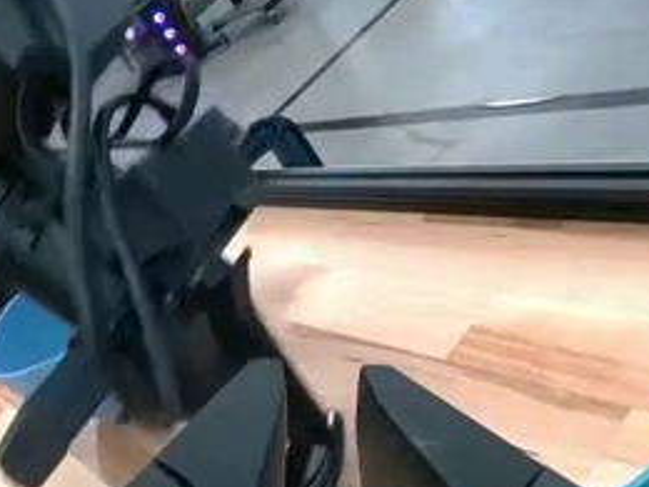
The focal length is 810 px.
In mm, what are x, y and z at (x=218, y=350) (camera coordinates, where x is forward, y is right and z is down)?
(340, -45, 45)

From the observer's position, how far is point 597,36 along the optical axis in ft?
8.597

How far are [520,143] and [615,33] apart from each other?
53.9cm

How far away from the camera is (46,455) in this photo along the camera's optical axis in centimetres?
27.3

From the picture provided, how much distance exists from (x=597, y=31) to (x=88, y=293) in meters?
2.620

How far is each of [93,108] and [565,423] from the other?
204mm

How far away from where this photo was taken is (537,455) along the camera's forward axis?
300 mm

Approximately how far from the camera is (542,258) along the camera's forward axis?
15.35 inches

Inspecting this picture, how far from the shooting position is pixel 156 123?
0.995ft

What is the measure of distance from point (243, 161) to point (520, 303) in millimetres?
144

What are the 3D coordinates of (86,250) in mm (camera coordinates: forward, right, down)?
(302, -91, 3)

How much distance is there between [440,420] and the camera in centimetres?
8.5

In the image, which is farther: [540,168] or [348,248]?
[348,248]

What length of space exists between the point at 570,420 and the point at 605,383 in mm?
20

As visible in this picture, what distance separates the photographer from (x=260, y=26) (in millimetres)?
4882

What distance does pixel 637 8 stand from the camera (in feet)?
8.626

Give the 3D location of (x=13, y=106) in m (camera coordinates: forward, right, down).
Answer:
(0.284, -0.112, -0.049)

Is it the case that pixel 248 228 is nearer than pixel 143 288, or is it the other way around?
pixel 143 288

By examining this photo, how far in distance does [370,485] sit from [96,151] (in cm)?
21.6

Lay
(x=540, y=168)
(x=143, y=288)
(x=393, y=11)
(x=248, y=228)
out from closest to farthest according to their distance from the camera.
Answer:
(x=143, y=288), (x=540, y=168), (x=248, y=228), (x=393, y=11)

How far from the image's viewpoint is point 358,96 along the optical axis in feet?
10.758

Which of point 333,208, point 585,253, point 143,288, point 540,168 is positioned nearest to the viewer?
point 143,288

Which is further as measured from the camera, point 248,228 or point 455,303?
point 248,228
